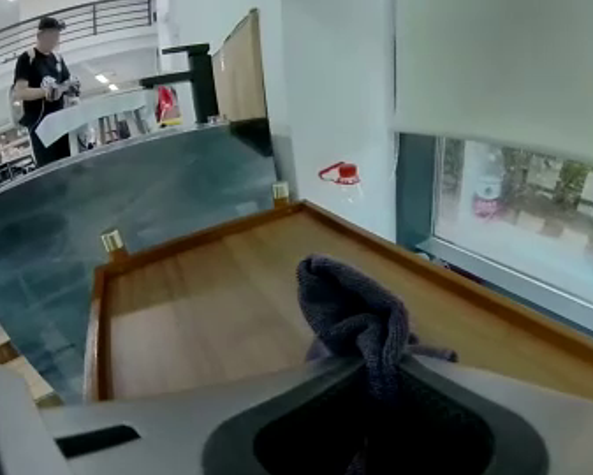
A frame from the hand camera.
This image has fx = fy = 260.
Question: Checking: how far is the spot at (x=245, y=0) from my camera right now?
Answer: About 45.2 cm.

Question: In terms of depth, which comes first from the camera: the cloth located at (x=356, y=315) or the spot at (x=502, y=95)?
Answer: The cloth located at (x=356, y=315).

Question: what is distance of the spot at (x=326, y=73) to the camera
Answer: About 41.6 cm.

